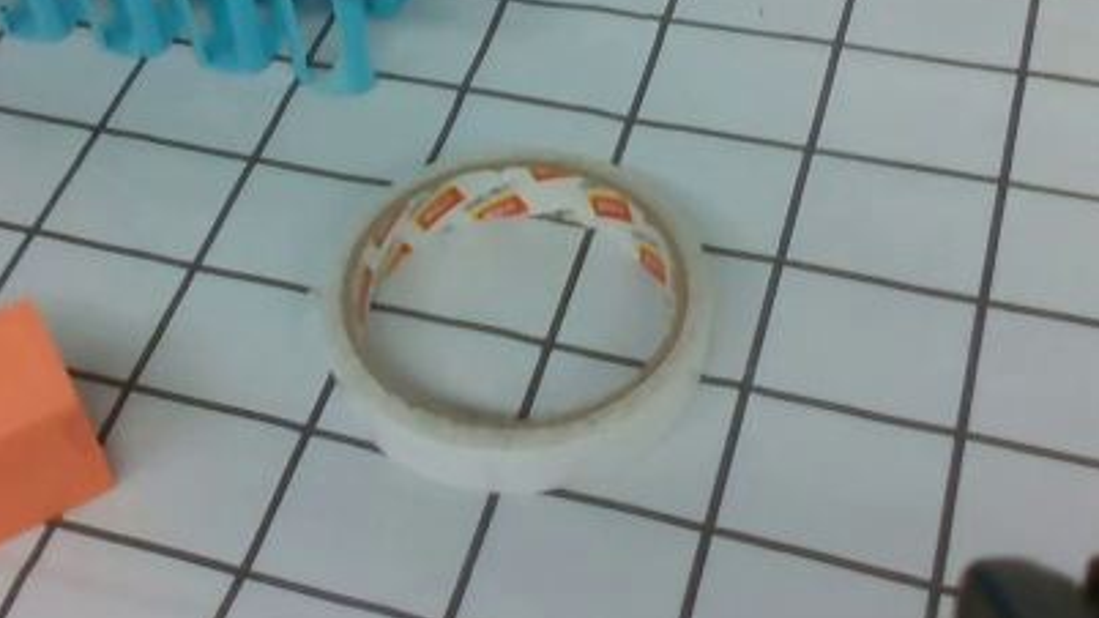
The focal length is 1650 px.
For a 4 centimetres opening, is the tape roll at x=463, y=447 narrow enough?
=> No.
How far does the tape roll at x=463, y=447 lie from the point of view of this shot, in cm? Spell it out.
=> Thirty-seven centimetres.
